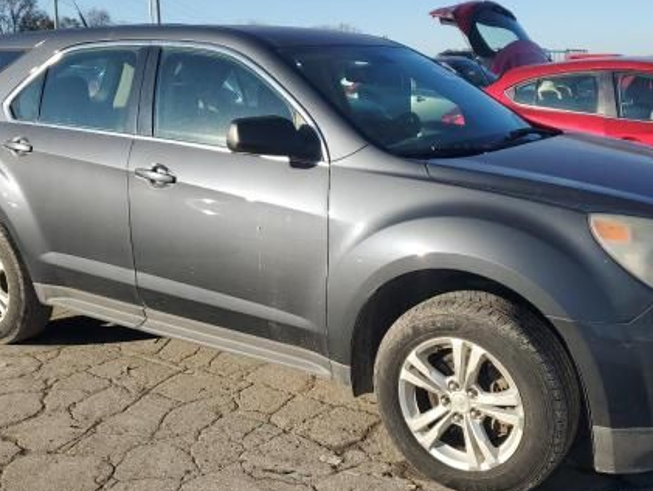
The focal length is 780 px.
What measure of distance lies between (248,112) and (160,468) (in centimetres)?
157

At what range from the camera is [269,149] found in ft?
10.6

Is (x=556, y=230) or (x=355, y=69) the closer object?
(x=556, y=230)

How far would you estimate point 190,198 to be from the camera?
354 cm

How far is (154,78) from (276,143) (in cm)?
98

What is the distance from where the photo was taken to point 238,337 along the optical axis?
356cm

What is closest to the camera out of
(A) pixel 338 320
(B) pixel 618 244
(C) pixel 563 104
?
(B) pixel 618 244

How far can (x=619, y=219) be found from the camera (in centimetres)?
266

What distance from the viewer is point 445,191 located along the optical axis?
293 cm

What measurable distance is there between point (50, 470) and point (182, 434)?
563 mm

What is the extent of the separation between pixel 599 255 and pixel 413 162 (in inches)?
32.7

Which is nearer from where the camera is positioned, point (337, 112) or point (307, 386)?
point (337, 112)

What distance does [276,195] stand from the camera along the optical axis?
3277mm

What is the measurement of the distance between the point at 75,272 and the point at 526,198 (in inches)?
94.8

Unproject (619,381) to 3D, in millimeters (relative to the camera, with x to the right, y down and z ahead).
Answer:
(995, 460, 2574)

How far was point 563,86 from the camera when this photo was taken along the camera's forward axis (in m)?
7.17

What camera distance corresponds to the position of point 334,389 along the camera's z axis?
396cm

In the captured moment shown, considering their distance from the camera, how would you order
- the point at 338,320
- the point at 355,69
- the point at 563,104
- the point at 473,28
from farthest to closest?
the point at 473,28
the point at 563,104
the point at 355,69
the point at 338,320

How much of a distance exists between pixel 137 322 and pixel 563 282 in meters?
2.23

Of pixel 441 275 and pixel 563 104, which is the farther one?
pixel 563 104

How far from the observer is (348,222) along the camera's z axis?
309 cm

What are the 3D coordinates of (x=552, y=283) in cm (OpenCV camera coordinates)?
(78, 13, 264)

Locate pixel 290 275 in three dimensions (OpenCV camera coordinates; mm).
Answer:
(-147, 126, 3260)
